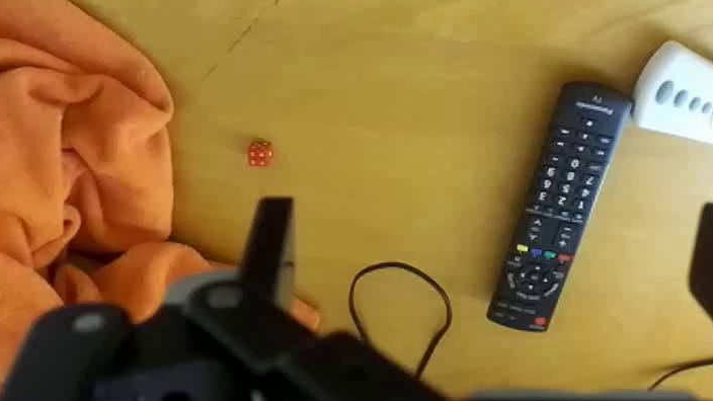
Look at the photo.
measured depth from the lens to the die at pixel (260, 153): 58.7 centimetres
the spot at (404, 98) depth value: 55.5 centimetres
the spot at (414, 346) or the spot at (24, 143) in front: The spot at (24, 143)
